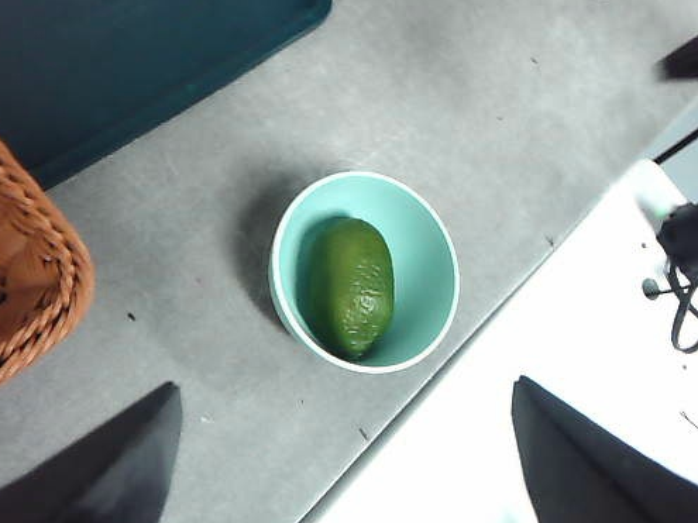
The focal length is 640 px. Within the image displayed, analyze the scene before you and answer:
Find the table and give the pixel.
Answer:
(480, 88)

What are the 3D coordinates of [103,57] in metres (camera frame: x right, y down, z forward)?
(-0.150, -0.125, 0.389)

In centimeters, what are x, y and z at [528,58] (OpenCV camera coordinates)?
(15.3, -17.4, 54.6)

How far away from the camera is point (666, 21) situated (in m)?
0.638

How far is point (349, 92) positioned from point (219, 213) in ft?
0.452

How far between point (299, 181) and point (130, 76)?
0.405ft

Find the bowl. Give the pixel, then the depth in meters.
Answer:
[426, 274], 0.411 meters

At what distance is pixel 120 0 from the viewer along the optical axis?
402 millimetres

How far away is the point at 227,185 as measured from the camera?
0.408 meters

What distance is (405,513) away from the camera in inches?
15.97

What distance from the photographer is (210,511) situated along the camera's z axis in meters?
0.361

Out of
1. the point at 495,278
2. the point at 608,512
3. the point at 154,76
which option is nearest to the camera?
the point at 608,512

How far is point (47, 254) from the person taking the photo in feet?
0.987

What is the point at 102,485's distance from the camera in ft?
0.298

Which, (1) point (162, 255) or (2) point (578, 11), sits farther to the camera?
(2) point (578, 11)

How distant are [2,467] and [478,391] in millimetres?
291

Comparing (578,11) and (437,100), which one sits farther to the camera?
(578,11)

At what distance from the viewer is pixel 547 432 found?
0.102m

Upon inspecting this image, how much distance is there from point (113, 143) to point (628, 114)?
44.7 centimetres
